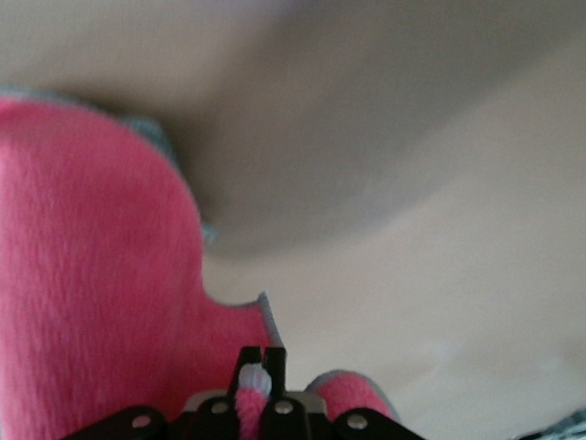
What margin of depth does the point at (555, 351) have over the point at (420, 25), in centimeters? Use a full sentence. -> The difference in camera distance, the point at (555, 351) minus the point at (420, 25), is 25.5cm.
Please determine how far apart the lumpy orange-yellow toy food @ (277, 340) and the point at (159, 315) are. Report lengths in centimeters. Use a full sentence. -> I can't answer that: there isn't a lumpy orange-yellow toy food in the photo.
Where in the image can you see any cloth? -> (84, 279)
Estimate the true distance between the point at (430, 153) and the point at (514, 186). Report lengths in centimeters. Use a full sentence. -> The segment joining the point at (430, 153) and the point at (514, 186) has a length of 6.3cm.
